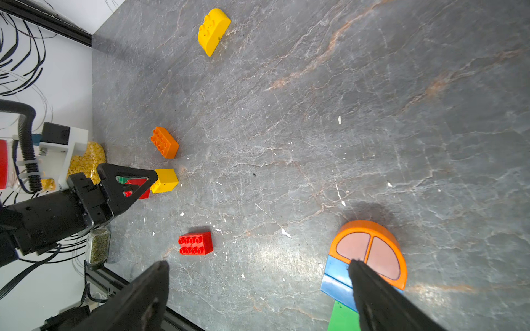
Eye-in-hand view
The Euclidean distance from the gripper fingertips to the green brick at (345, 317) is 5.9in.
The left-right offset of the red lego brick at (196, 243) with respect to the end effector is 4.4in left.
The remaining forward travel before the fingers are even with the red lego brick at (196, 243) is 6.5in.
